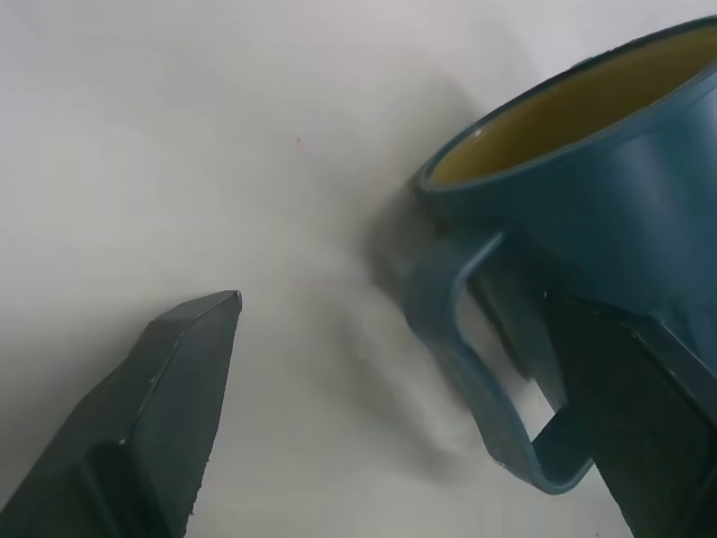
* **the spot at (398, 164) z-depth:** 13.6 centimetres
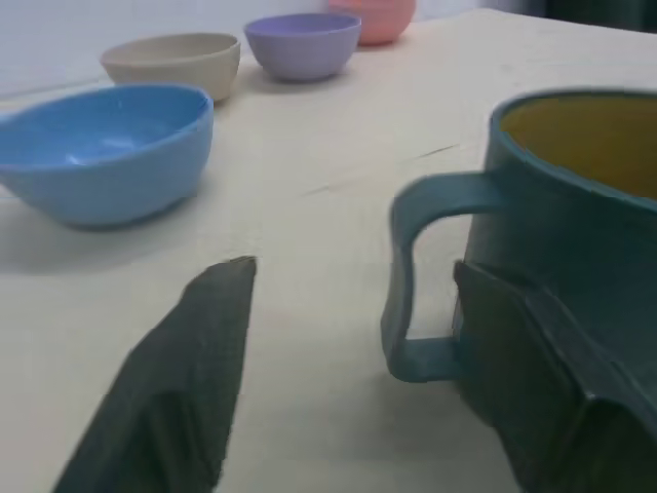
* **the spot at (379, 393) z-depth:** 15.1 centimetres
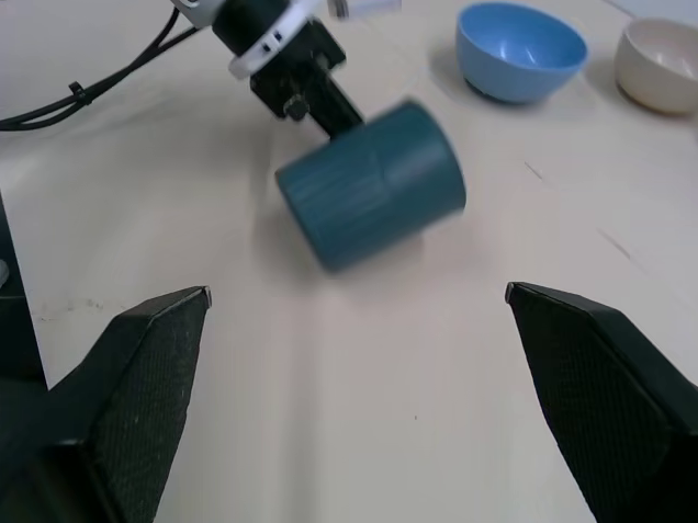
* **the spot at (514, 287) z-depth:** 10.3 centimetres
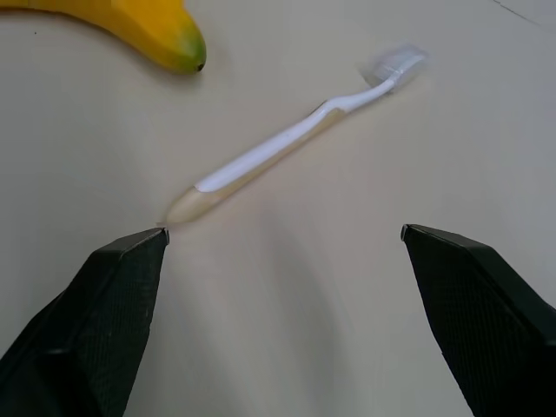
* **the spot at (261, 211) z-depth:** 15.6 centimetres
